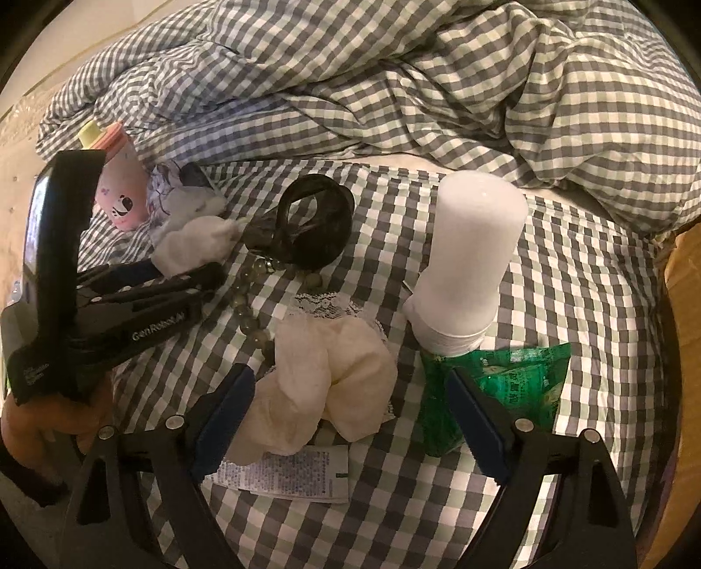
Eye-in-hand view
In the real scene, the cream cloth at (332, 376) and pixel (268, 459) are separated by 6 cm, point to point.
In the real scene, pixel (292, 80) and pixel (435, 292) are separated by 24 cm, point to point.
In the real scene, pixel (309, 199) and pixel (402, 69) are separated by 16 cm, point to point.
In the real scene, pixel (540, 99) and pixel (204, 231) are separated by 27 cm, point to point.
